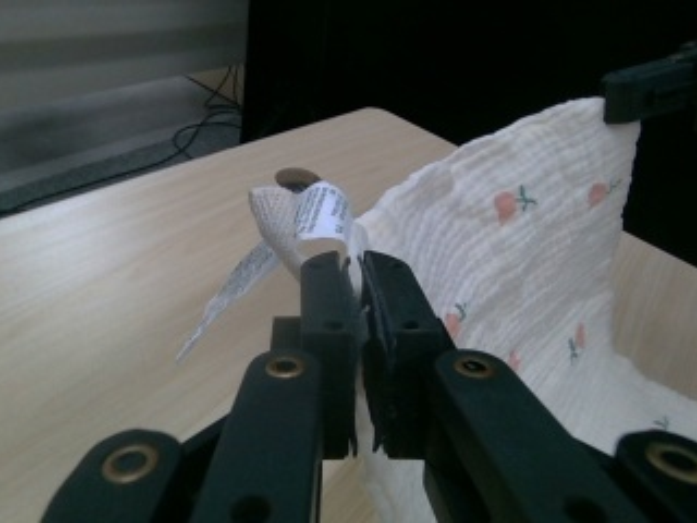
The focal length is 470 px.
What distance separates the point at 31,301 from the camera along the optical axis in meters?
0.287

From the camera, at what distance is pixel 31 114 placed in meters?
1.555

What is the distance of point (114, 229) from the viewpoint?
35.6 cm

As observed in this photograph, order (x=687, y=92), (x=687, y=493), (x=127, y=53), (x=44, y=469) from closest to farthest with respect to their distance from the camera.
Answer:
(x=687, y=493) → (x=44, y=469) → (x=687, y=92) → (x=127, y=53)

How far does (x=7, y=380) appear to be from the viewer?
244 mm

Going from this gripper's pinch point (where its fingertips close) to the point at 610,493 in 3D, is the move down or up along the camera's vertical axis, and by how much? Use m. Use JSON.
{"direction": "down", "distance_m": 0.017}

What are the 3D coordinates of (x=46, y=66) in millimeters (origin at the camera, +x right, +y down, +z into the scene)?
(-808, -523, 1181)

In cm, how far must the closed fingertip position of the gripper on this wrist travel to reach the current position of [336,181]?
39.0

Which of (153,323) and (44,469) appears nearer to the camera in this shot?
(44,469)

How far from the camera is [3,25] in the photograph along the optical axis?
1.051 meters

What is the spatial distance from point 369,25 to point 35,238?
1130 mm

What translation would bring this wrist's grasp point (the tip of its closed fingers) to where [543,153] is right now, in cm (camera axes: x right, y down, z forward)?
(9.8, -6.1, 13.6)

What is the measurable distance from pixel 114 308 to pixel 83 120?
1630mm

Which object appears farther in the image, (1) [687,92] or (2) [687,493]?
(1) [687,92]

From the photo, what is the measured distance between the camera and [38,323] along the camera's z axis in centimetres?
27.6

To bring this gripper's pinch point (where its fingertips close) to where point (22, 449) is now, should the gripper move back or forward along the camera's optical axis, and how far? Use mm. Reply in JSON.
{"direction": "forward", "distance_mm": 108}

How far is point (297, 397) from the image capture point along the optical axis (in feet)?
0.212

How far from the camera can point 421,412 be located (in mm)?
80

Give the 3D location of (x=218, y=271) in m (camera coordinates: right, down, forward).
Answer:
(-0.099, 0.008, 0.351)

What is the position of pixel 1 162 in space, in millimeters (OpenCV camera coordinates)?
(-1055, -302, 1326)

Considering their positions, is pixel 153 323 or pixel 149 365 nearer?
pixel 149 365

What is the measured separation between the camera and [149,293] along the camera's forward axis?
31.7cm

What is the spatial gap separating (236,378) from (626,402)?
0.265 m

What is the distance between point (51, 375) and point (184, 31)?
1.500m

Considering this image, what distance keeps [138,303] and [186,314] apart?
0.109ft

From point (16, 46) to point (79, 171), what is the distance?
0.396m

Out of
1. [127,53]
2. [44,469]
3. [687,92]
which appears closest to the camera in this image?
[44,469]
